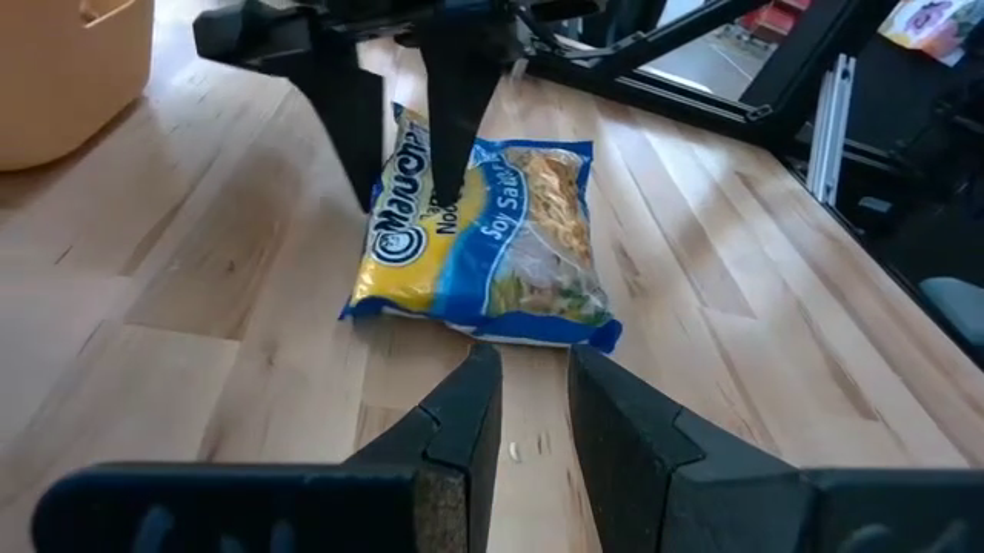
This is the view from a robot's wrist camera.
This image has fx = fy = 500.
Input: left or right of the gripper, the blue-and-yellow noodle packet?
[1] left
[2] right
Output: [1]
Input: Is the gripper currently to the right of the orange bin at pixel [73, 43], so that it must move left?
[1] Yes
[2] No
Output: [1]
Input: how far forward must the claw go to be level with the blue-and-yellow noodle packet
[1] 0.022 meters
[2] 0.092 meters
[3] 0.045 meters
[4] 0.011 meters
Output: [2]
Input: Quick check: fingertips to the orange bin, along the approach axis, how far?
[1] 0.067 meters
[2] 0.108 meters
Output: [2]
